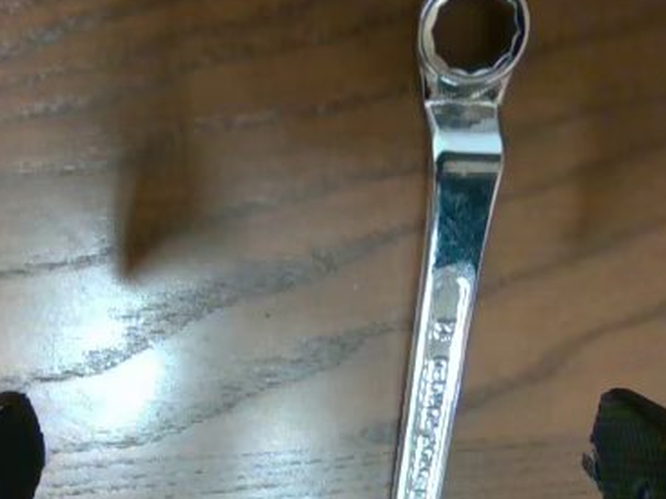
Depth of the spot at [187, 2] from the viewer? A rough figure will do.
10 centimetres
Give me the depth of the wrench at [452, 280]. A rough figure will do.
11 centimetres
Length of the straight line joining the spot at [186, 443] and the wrench at [452, 280]? A rough figure will do.
7 centimetres
distance the spot at [342, 49] and the spot at [2, 410]
A rough figure will do.
8 centimetres
How much more distant than the spot at [2, 410] is the spot at [267, 294]? A rough figure will do.
4 centimetres
If you stretched a string from the spot at [449, 329] straight to the spot at [187, 2], how long would it be? A rough figure will do.
7 centimetres
Is it the spot at [342, 49] or the spot at [186, 443] that's farther from the camera?
The spot at [186, 443]
Estimate the camera's range to the spot at [449, 329]. A rough figure will do.
11 centimetres
